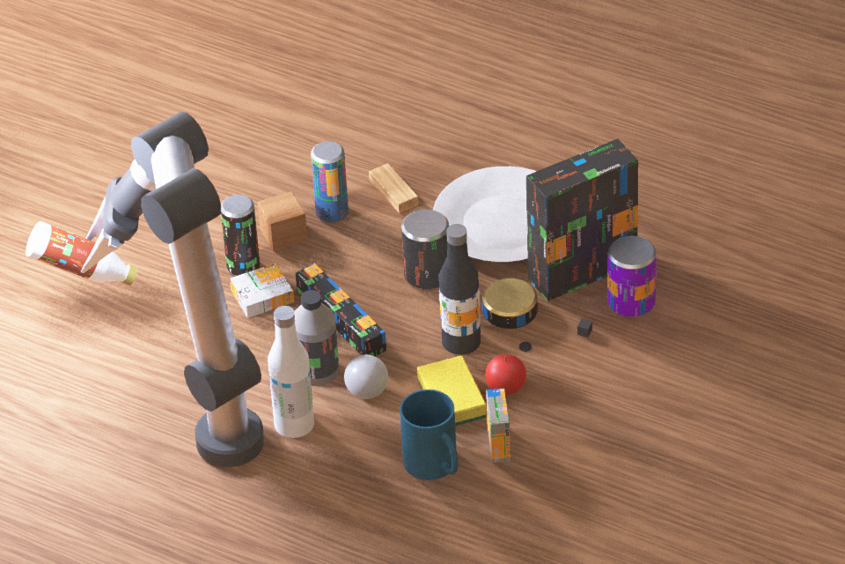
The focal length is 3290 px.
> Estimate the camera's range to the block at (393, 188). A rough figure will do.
The block at (393, 188) sits about 5.3 m away.
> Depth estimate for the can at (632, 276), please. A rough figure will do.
5.0 m, roughly.
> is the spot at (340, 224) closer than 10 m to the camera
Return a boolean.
true
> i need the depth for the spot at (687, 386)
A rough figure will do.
It's 5.0 m away.
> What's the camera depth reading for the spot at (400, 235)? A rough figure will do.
The spot at (400, 235) sits about 5.3 m away.
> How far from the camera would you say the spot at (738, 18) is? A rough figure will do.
5.6 m.
